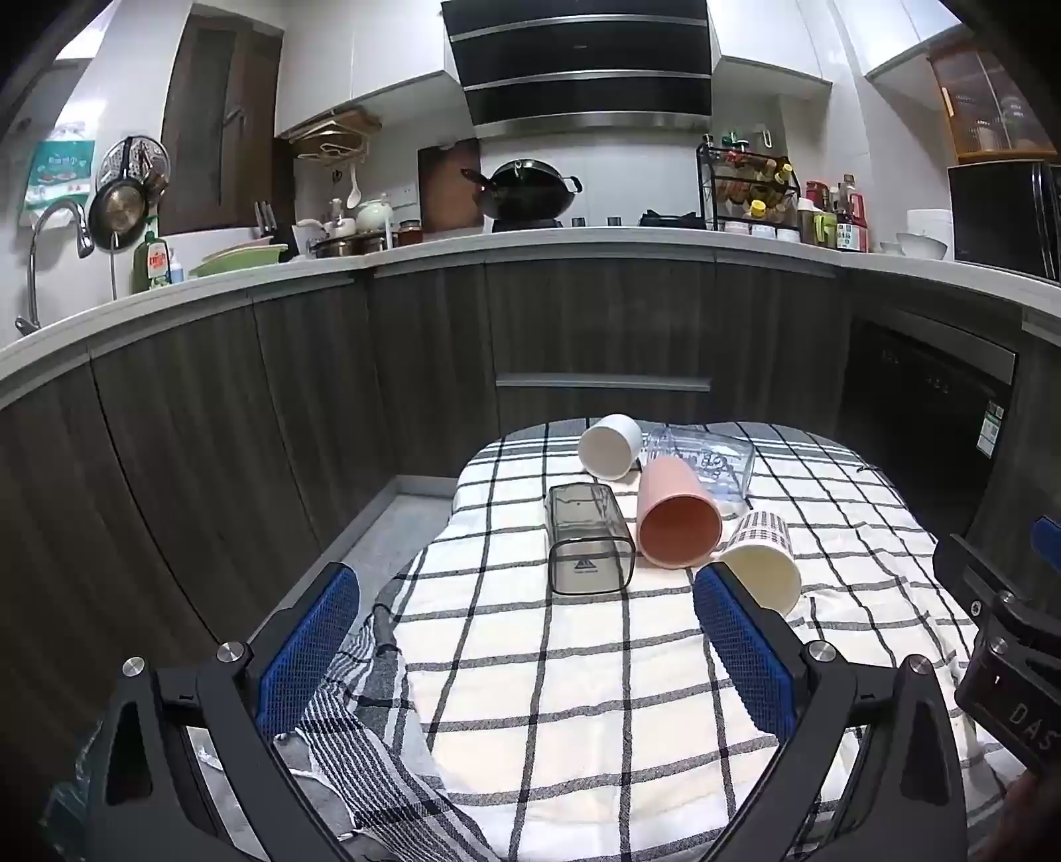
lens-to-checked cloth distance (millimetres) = 216
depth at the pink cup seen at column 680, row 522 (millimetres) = 345
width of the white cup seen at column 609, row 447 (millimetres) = 82
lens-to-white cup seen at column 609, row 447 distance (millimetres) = 472
